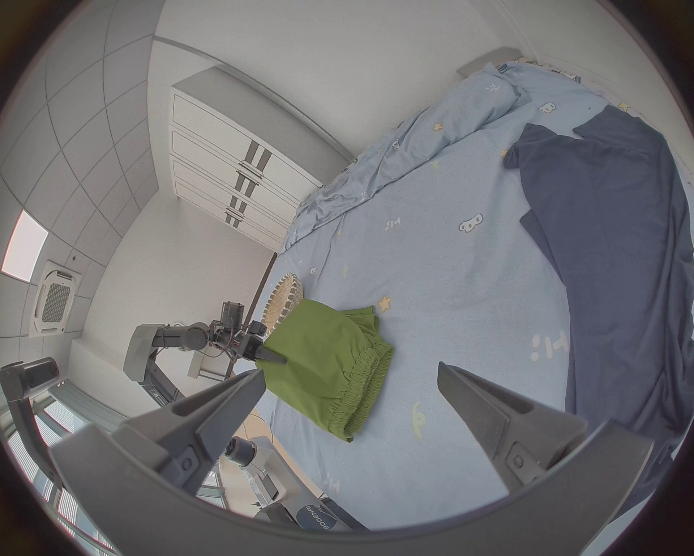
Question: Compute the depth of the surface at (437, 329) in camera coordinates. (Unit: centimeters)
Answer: 28.0cm

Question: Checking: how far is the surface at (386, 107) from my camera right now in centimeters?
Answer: 111.6cm

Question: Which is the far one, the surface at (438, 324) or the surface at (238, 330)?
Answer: The surface at (238, 330)

